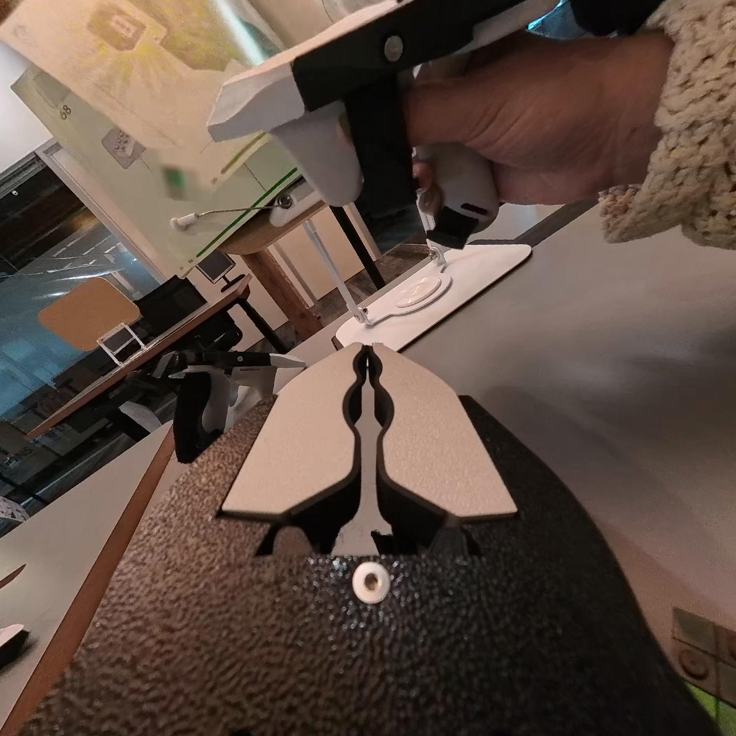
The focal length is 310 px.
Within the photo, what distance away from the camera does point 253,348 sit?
3.687 meters

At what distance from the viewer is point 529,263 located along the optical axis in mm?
313

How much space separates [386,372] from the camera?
0.350 feet

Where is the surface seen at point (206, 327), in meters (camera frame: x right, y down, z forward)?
(-0.802, -0.201, 1.533)

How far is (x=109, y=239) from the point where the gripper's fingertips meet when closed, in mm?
4186

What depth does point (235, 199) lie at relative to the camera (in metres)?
0.254

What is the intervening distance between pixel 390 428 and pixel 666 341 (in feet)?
0.587

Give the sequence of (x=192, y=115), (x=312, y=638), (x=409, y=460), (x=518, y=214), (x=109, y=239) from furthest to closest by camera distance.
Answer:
(x=109, y=239), (x=518, y=214), (x=192, y=115), (x=409, y=460), (x=312, y=638)

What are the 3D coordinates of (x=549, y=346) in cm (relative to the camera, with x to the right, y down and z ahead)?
(12.4, -1.4, 21.0)

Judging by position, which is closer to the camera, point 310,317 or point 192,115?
point 192,115

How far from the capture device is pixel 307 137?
0.134 meters

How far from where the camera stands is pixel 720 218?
0.123 m

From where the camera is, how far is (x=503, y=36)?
0.106 metres

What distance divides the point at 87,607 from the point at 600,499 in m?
0.366

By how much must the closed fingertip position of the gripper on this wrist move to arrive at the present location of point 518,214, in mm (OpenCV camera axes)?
(213, -210, 295)

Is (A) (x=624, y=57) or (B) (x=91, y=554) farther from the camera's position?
(B) (x=91, y=554)

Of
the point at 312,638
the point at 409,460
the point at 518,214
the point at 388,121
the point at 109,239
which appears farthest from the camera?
the point at 109,239

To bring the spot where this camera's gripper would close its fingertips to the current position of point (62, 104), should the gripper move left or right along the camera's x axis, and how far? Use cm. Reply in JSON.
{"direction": "left", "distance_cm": 23.5}

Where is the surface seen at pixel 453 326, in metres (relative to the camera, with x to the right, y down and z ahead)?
(0.082, -0.040, 0.297)

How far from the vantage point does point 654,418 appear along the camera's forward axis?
141 millimetres

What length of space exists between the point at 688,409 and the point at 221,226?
1.053ft

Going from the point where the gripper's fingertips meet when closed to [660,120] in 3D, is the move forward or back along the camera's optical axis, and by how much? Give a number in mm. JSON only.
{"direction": "back", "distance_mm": 34}

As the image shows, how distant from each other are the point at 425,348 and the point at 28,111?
13.793ft

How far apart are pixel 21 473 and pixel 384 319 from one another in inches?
216.42

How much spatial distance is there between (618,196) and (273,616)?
203 mm

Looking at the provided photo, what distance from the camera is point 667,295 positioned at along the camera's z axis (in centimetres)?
19.1

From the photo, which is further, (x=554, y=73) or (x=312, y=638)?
(x=554, y=73)
